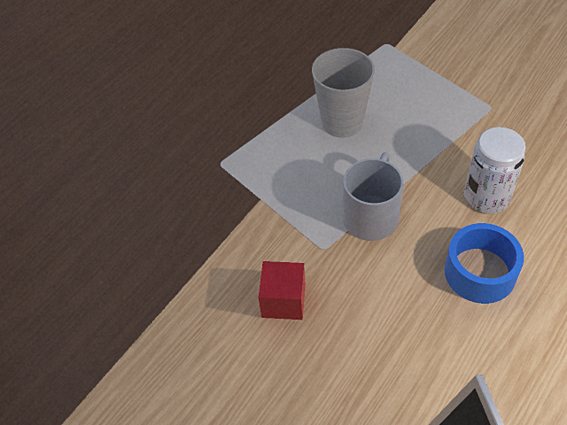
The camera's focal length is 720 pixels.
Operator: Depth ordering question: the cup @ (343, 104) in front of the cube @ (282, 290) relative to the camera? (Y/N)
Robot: N.
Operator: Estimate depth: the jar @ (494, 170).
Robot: About 92.9 cm.
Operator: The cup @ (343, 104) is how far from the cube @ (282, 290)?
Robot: About 30.4 cm.
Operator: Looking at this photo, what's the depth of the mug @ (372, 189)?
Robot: About 101.9 cm.
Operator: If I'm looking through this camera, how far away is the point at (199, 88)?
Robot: About 246.4 cm.
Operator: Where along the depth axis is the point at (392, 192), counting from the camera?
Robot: About 100.1 cm.
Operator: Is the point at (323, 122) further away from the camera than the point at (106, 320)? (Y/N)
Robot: N.
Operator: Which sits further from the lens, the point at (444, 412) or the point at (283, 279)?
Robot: The point at (283, 279).
